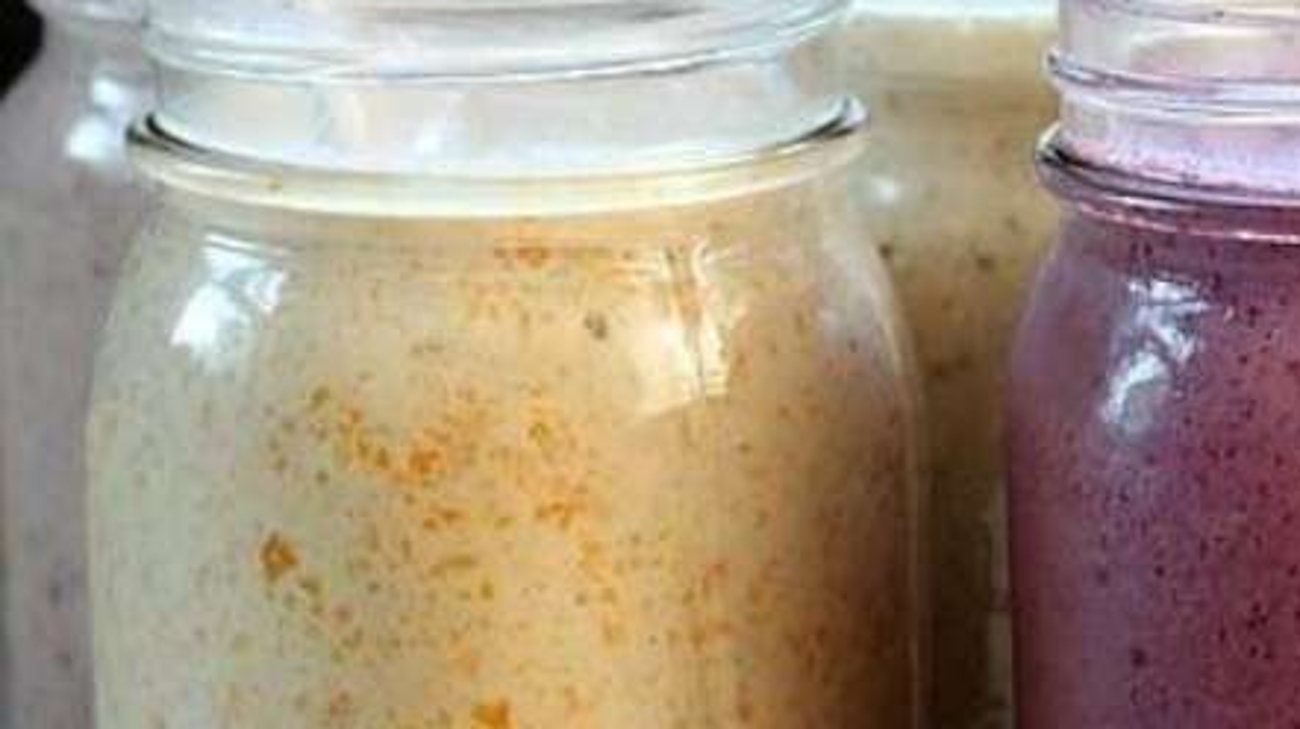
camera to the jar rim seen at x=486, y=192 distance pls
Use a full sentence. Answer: Seen from the camera, the jar rim seen at x=486, y=192 lies at a depth of 24.6 inches.
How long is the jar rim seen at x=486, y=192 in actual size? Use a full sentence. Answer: From one end to the other, the jar rim seen at x=486, y=192 is roughly 2.8 inches.
